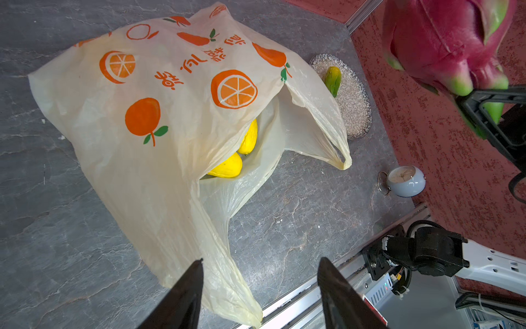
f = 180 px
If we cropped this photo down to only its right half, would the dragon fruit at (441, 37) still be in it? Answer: yes
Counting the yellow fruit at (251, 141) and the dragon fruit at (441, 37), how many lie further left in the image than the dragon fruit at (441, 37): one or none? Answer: one
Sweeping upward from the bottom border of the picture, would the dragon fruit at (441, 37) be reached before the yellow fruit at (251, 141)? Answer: no
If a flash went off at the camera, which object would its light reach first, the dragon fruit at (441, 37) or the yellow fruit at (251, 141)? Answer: the dragon fruit
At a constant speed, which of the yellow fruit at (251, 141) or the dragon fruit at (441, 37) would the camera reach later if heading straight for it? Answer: the yellow fruit
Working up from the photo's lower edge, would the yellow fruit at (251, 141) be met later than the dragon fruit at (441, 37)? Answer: no
